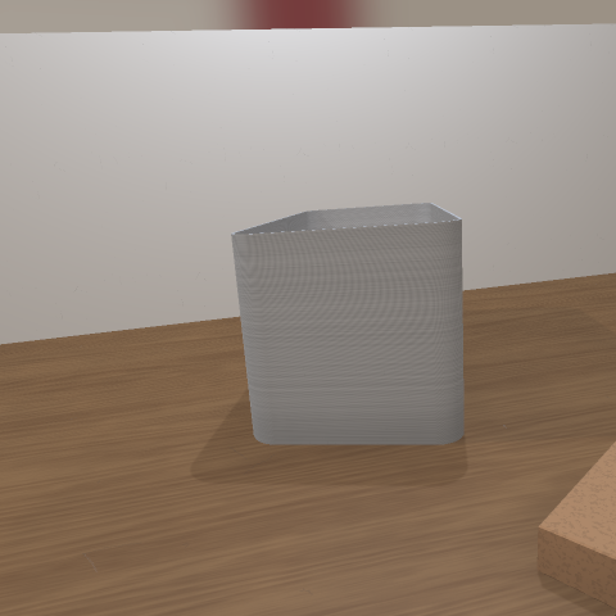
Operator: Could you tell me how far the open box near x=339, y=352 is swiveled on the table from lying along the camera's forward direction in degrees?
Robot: 11
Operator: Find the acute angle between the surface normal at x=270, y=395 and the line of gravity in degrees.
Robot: 90
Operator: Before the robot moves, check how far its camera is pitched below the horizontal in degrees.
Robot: 13
